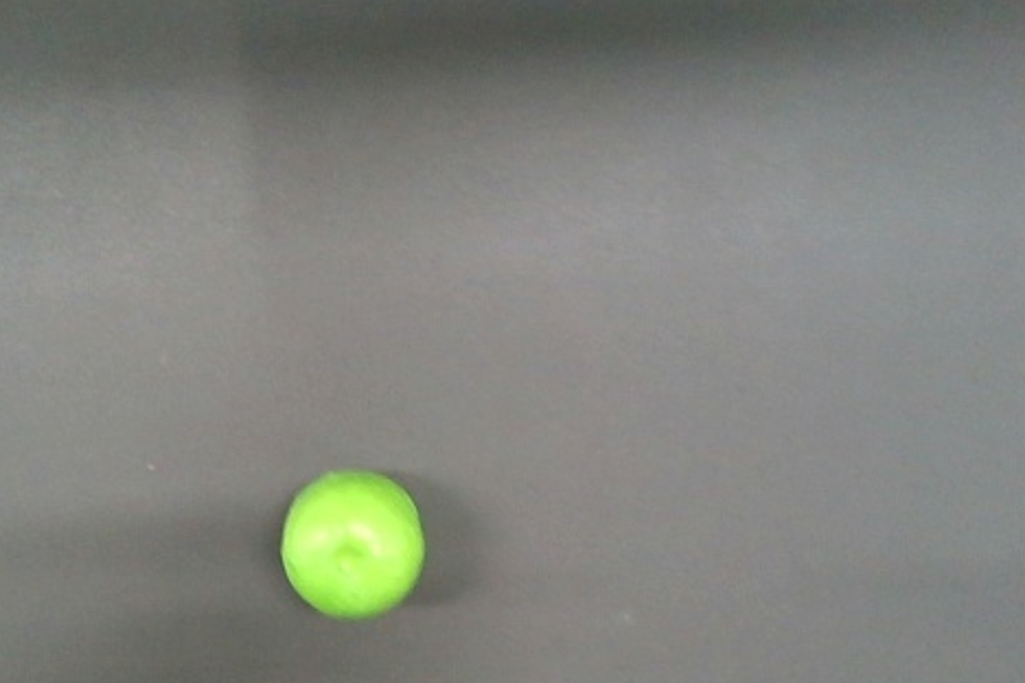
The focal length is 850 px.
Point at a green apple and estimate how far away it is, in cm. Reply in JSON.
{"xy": [355, 546], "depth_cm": 42.8}
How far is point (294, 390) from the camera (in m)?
0.483
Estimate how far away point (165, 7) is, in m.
0.451
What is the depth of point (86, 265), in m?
0.475
